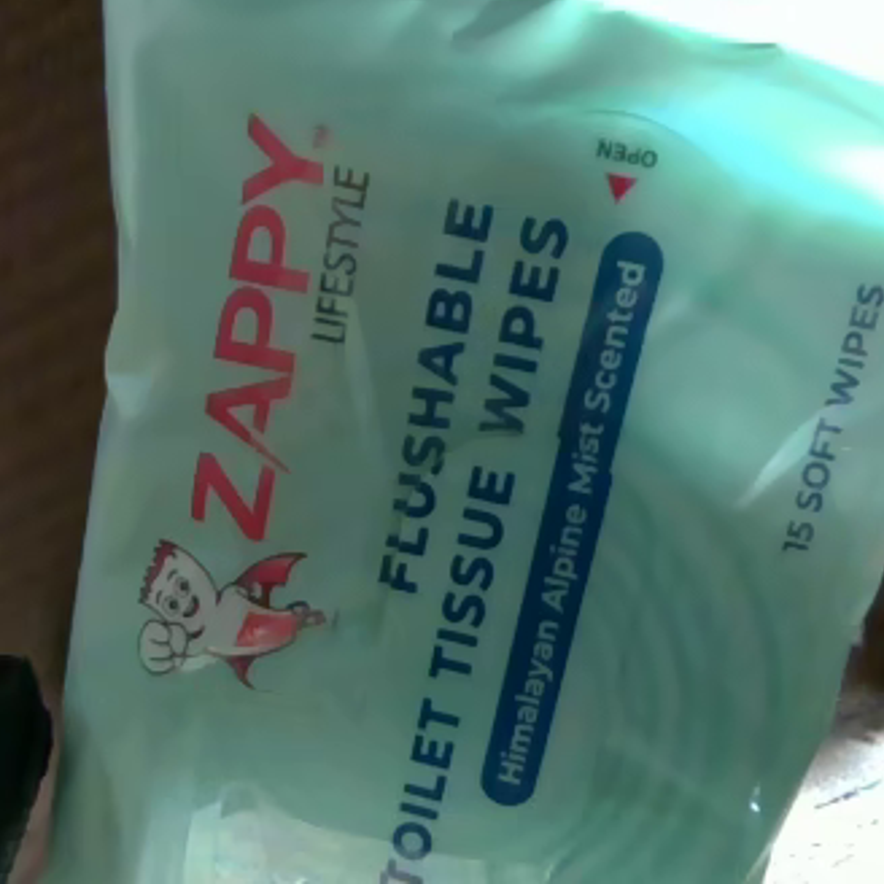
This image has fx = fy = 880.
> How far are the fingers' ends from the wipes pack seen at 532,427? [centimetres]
Looks like 4.1 centimetres.
